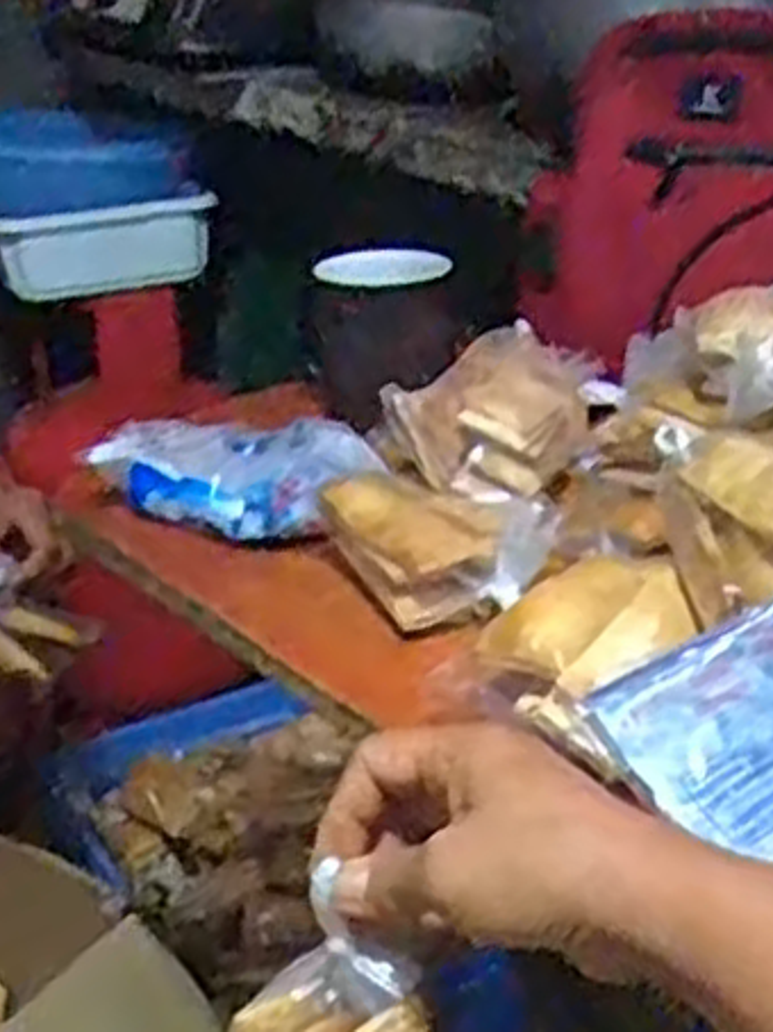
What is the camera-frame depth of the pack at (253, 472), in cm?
72.0
